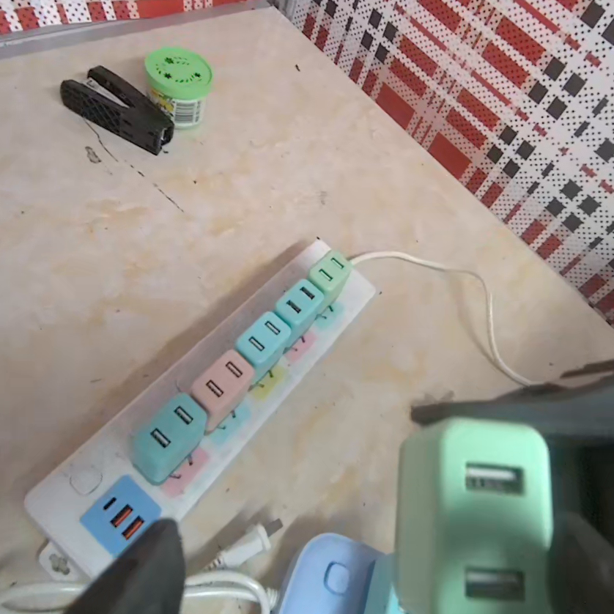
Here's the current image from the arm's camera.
- If you stood facing the lens, would the blue power strip at (322, 598) be on your right compared to the plug?
Options: no | yes
- yes
- For a time-of-flight sensor at the lens, would the blue power strip at (322, 598) or the plug return its echo later? Answer the blue power strip at (322, 598) or the plug.
Options: the plug | the blue power strip
- the blue power strip
- Does `assert z(the long white power strip at (78, 500)) >= z(the plug)` pass, with z the distance along the camera's optical axis?
Options: yes | no
- yes
- In photo terms, if a rope tied to the long white power strip at (78, 500) is pulled leftwards, does the long white power strip at (78, 500) move away from the centre or toward the centre?
Options: away from the centre | toward the centre
- away from the centre
- If someone at the camera is told to take the leftmost of the two, which do they pick, the long white power strip at (78, 500) or the blue power strip at (322, 598)?
Options: the blue power strip | the long white power strip
- the long white power strip
